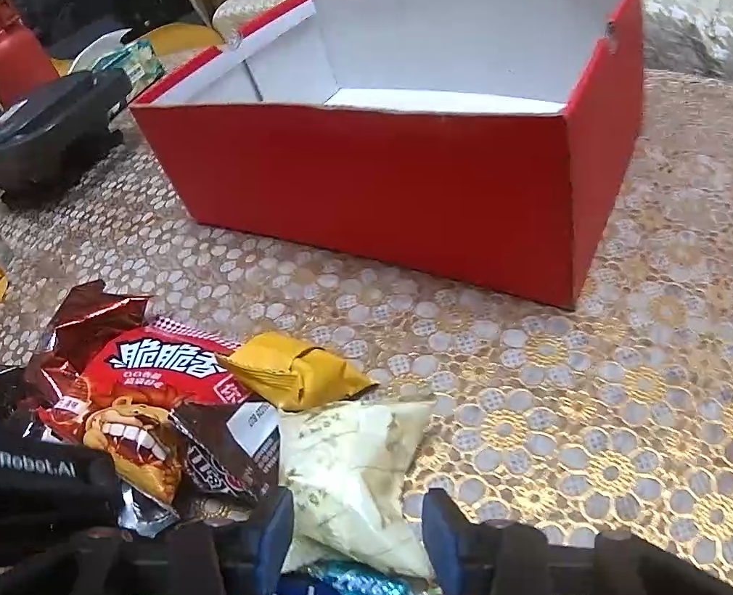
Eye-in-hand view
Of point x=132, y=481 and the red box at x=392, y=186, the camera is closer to point x=132, y=481.
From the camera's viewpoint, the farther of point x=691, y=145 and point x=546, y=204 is point x=691, y=145.
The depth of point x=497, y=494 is twenty centimetres.
